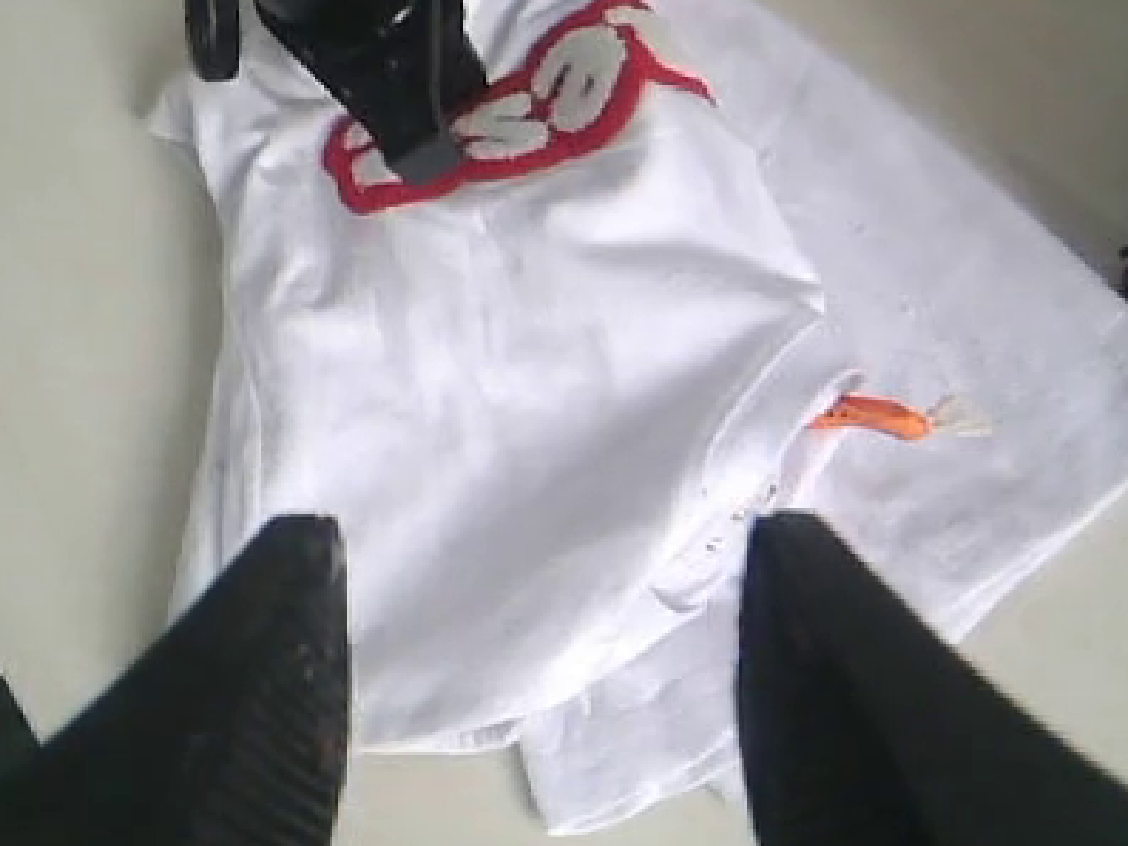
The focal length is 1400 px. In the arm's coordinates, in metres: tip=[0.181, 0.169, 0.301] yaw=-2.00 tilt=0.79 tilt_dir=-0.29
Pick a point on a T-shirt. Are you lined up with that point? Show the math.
T-shirt: at (544, 342)
Going straight down, the gripper lands at: (660, 789)
Error right in the picture ≈ -0.035 m
Error up in the picture ≈ 0.138 m
Picture right, in the arm's axes = (cos(yaw), sin(yaw)) = (cos(-2.00), sin(-2.00)) = (-0.416, -0.909)
Picture up, in the arm's axes = (-sin(yaw), cos(yaw)) = (0.909, -0.416)
Move = error right * picture right + error up * picture up = -0.035 * (-0.416, -0.909) + 0.138 * (0.909, -0.416) = (0.140, -0.026) m
Goal = tip + move = (0.181, 0.169) + (0.140, -0.026) = (0.321, 0.143) m
Distance to move = sqrt(0.140^2 + (-0.026)^2) = 0.142 m
Lined up (within 0.02 m)? 0.142 >= 0.02, so no
